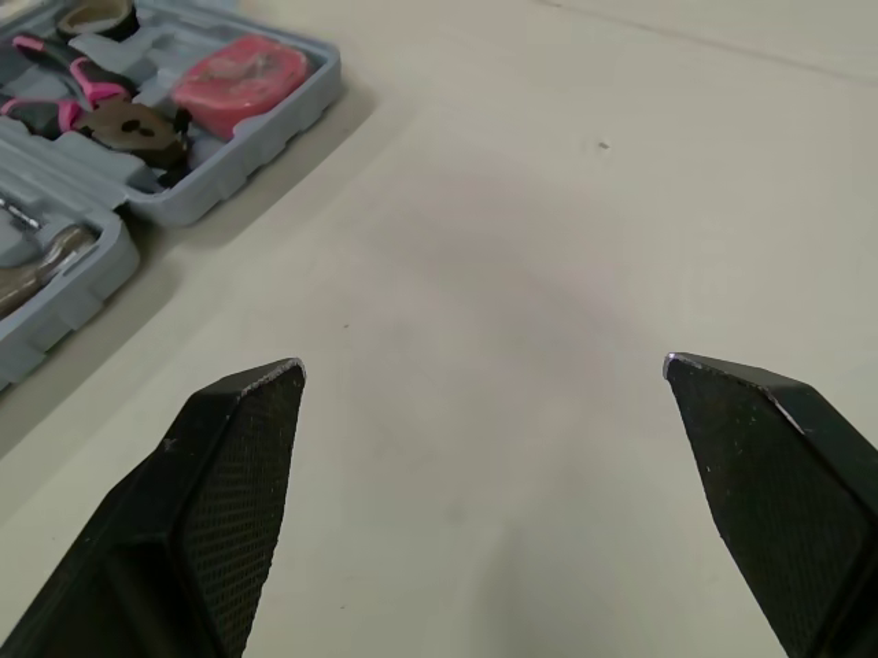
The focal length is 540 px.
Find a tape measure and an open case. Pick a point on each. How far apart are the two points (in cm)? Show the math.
Tape measure: at (243, 77), depth ≈ 23.7 cm
Open case: at (235, 152), depth ≈ 21.6 cm
Offset in the image plane ≈ 4.1 cm
Depth offset = 23.7 - 21.6 = 2.1 cm
Straight-line distance = sqrt(offset in the image plane^2 + depth offset^2) = sqrt(4.1^2 + 2.1^2) = 4.6 cm
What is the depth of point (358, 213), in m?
0.213
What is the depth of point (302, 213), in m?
0.216
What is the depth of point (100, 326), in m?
0.192
